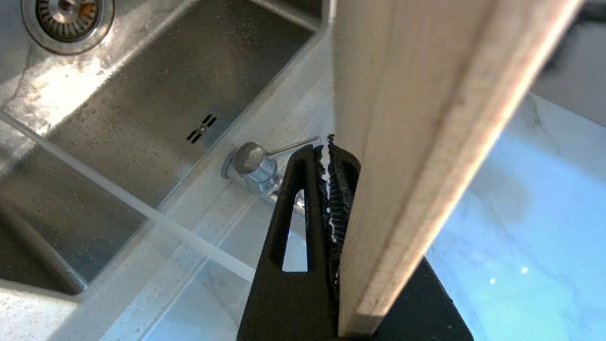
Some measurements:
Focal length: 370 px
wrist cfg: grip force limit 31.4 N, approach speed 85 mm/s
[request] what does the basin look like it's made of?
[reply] It looks like stainless steel.
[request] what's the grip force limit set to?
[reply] The grip force limit is 31.4 N.
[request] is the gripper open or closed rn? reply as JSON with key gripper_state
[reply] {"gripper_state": "closed"}
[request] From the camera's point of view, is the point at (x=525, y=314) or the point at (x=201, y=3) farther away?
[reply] The point at (x=201, y=3)
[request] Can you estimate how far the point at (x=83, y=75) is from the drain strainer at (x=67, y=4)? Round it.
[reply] About 9 cm
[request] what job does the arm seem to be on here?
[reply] Handling a flat board near a sink
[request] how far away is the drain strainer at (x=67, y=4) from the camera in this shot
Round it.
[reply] About 44 cm
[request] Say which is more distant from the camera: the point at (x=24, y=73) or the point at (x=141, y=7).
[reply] The point at (x=141, y=7)
